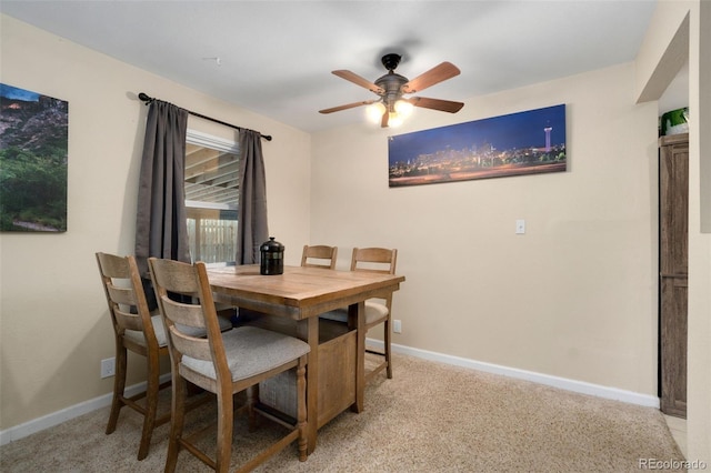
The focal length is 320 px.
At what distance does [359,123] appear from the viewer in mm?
3398

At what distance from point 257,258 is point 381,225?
4.11 feet

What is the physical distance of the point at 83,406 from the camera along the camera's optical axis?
203cm

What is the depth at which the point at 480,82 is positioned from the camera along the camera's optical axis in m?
2.50

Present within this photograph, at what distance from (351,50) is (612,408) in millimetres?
2883

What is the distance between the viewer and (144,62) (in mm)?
2242

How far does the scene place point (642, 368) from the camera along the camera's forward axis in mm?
2158

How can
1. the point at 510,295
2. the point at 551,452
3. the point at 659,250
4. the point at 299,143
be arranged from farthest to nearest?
the point at 299,143 > the point at 510,295 > the point at 659,250 > the point at 551,452

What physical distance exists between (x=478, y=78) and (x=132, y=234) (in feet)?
9.09

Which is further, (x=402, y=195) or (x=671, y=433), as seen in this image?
(x=402, y=195)

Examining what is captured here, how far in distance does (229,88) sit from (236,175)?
0.80 m

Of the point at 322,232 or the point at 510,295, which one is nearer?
the point at 510,295

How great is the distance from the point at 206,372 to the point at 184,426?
2.98 feet

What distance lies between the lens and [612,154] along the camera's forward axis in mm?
2242

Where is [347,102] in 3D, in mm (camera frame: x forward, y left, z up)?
(2920, 75, 1211)

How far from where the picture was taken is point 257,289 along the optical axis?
155 centimetres

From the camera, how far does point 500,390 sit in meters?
2.35

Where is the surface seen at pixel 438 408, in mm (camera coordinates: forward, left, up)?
(2094, -537, -1114)

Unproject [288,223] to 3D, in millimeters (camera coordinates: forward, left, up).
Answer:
(3541, 737, 140)

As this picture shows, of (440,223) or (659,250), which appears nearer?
(659,250)

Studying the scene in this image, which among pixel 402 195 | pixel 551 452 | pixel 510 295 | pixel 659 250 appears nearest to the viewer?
pixel 551 452

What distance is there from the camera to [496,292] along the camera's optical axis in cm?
266

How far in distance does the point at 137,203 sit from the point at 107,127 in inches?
20.7
